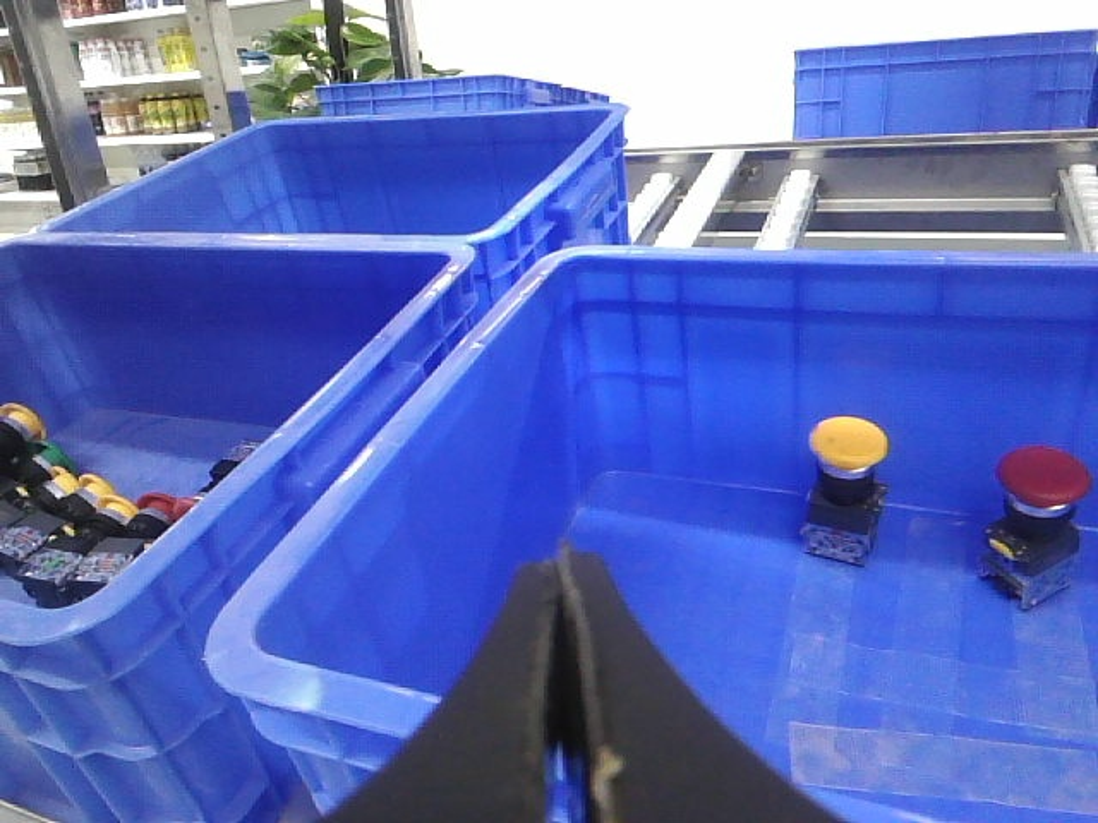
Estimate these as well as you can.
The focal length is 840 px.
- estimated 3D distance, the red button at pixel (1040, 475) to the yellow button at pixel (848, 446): 0.082m
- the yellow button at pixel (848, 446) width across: 0.037m
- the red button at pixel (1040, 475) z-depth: 0.379m
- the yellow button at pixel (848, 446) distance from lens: 0.414m
